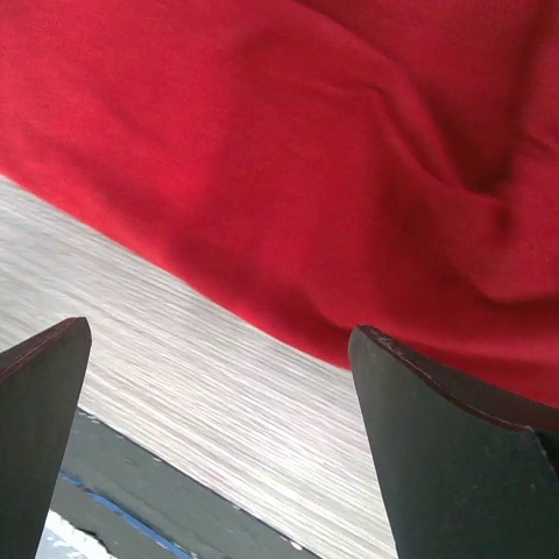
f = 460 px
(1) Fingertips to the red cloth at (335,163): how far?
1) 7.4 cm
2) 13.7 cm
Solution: 1)
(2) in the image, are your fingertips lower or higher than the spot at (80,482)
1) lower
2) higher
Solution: 2)
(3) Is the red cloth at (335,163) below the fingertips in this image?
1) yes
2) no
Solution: 2)
